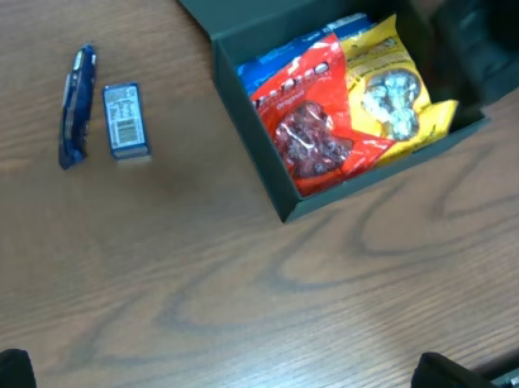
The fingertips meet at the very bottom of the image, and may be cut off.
Advance the TCP 50 centimetres along its approach direction: would it remain short of the dark blue snack bar @ [79, 90]?
A) No B) Yes
A
For alignment with the blue packet @ [263, 65], what lateral step should the arm take?
A) left: 5 centimetres B) right: 5 centimetres
B
to point at the dark blue snack bar @ [79, 90] how must the gripper move in left right and up down
A) left: 15 centimetres / up: 1 centimetre B) right: 15 centimetres / up: 1 centimetre
A
gripper pushed 20 centimetres where it points... still short of the blue packet @ [263, 65]?
A) No B) Yes
B
